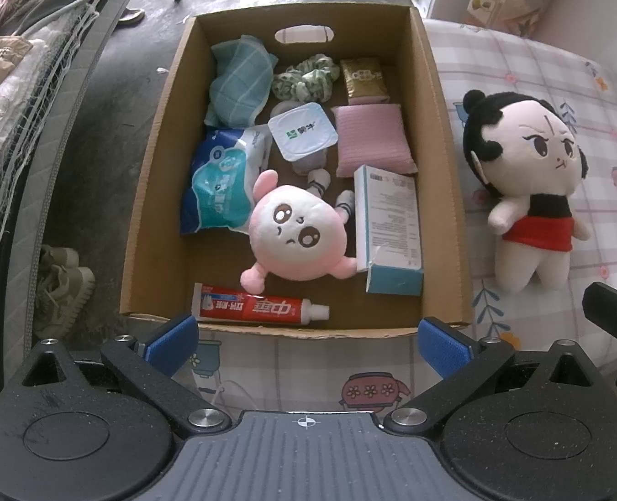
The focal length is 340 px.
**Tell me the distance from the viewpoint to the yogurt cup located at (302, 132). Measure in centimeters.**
34.3 cm

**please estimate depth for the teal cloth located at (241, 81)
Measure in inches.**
14.7 in

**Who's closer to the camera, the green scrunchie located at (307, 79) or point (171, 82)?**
point (171, 82)

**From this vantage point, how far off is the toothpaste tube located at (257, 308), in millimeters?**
338 mm

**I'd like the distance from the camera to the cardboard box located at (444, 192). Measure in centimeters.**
28.0 cm

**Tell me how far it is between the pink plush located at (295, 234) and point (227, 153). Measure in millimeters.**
130 mm

